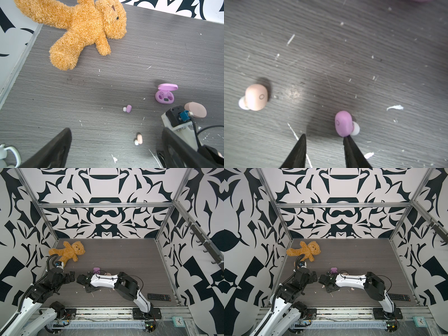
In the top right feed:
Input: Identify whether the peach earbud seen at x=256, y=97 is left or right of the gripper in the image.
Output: left
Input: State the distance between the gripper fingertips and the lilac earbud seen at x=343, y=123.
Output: 2.5 cm
